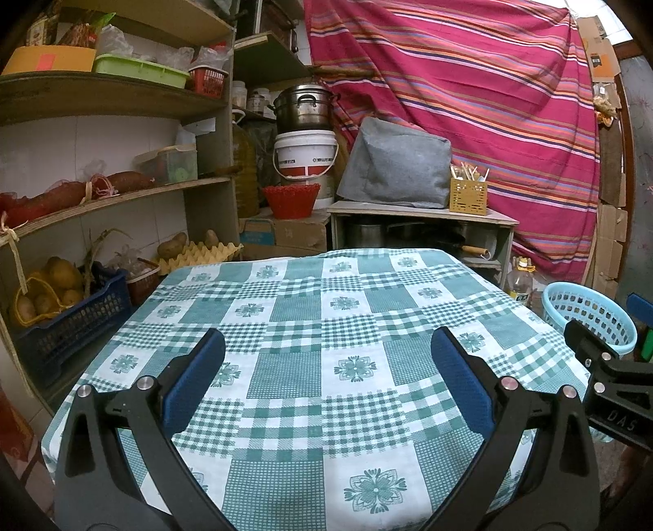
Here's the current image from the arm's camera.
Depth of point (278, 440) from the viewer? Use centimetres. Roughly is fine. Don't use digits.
Eighteen centimetres
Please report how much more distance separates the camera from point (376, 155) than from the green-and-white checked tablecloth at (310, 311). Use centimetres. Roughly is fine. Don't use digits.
Fifty-five centimetres
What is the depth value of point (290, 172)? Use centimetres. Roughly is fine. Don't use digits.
One hundred ten centimetres
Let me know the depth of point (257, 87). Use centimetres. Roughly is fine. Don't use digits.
One hundred sixteen centimetres
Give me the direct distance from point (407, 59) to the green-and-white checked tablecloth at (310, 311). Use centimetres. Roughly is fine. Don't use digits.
One hundred thirty centimetres
